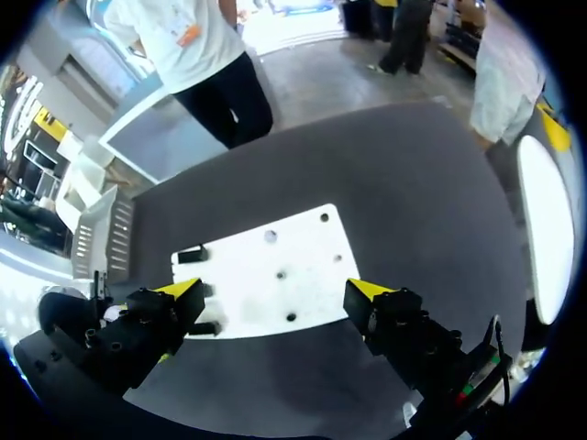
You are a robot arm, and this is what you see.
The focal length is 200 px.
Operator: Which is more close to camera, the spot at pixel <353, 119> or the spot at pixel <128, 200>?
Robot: The spot at pixel <353, 119>.
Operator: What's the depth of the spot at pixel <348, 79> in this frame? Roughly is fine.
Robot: 52 inches.
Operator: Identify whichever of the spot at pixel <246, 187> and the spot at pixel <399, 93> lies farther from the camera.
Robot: The spot at pixel <399, 93>.
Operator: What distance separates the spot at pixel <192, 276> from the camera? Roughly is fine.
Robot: 11 inches.
